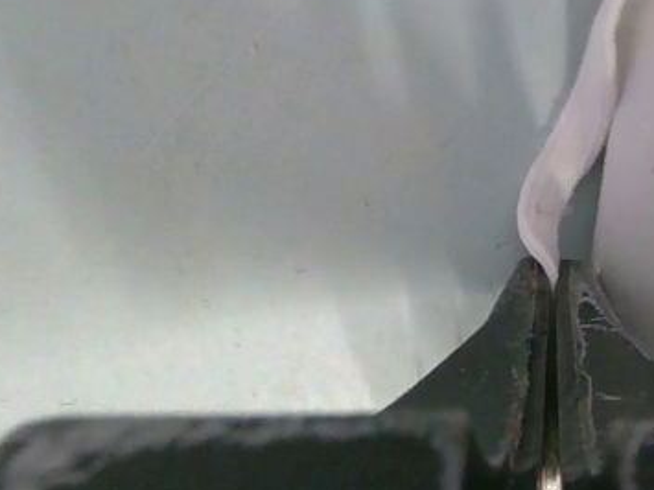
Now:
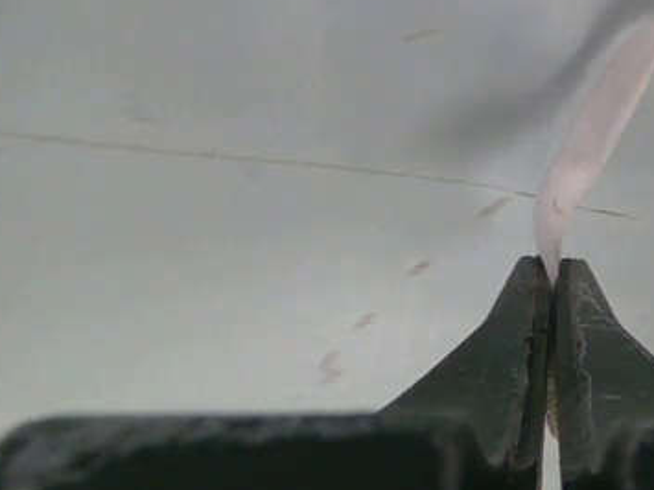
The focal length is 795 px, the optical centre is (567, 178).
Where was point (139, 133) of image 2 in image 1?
out of view
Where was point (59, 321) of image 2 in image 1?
out of view
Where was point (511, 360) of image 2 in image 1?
on the gripper
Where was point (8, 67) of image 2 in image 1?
out of view
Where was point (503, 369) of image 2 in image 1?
on the gripper
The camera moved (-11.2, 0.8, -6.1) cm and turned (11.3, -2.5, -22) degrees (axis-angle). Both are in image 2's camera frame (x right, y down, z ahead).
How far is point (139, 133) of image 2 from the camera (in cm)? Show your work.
Match in image 1: out of view, so can't triangulate
Depth by eye ≈ 13.9 cm
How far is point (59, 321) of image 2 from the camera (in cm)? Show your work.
Match in image 1: out of view, so can't triangulate
Depth by eye ≈ 14.3 cm
